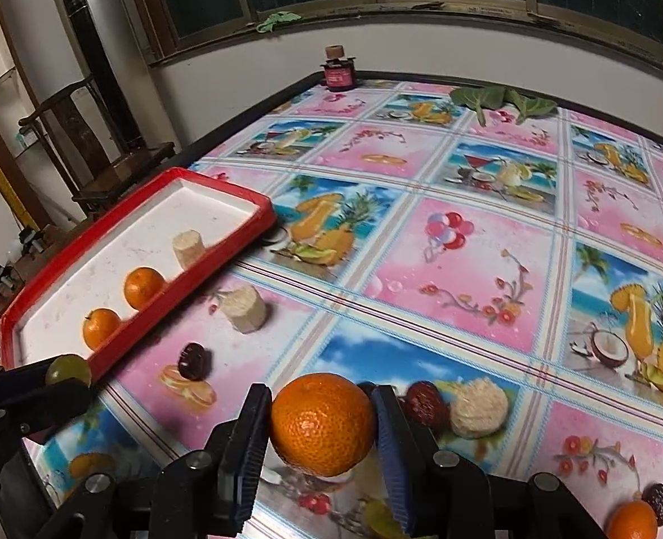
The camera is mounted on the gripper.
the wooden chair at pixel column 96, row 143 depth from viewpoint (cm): 137
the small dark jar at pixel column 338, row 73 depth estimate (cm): 57
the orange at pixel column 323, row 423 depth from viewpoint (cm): 9
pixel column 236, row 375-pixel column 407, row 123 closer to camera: pixel column 236, row 375
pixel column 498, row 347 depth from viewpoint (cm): 19
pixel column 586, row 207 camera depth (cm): 27
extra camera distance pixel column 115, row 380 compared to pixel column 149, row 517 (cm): 17
